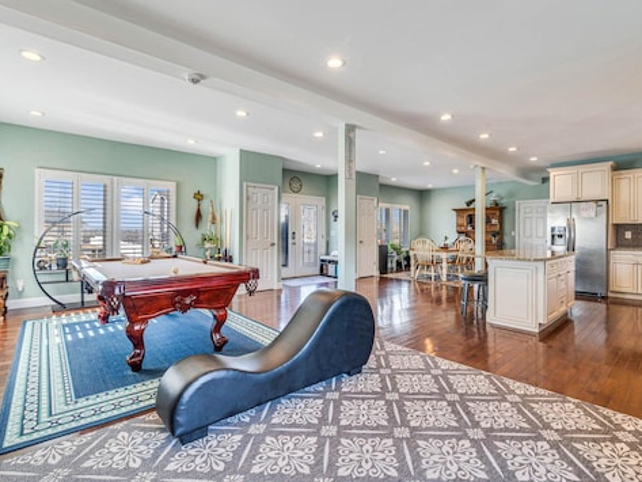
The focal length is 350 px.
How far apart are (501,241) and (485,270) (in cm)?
490

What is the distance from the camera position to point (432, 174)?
896 cm

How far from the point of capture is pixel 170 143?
623 centimetres

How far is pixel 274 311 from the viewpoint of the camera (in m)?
5.26

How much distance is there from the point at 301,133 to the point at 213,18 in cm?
305

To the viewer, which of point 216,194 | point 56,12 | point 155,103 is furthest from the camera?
point 216,194

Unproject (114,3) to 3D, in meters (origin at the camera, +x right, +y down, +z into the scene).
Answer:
(-1.36, -1.58, 2.32)

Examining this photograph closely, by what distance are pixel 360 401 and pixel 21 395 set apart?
96.8 inches

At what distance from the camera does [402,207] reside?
11.5 meters

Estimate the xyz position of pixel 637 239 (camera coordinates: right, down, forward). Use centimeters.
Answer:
(594, -3, 645)

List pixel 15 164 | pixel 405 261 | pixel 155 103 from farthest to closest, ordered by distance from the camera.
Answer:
pixel 405 261 > pixel 15 164 > pixel 155 103

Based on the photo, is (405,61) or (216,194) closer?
(405,61)

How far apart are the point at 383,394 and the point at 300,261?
6804mm

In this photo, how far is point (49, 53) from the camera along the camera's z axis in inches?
122

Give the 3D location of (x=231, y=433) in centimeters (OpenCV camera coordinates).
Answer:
(-53, 115, 219)

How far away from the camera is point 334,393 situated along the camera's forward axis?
2681 mm

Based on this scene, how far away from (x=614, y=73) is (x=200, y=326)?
5.11m

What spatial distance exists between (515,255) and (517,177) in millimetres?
4448

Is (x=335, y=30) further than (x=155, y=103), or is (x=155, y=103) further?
(x=155, y=103)

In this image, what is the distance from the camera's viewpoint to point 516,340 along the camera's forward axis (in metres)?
3.89

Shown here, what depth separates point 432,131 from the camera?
5084 millimetres

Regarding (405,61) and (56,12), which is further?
(405,61)

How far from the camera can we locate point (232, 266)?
380cm
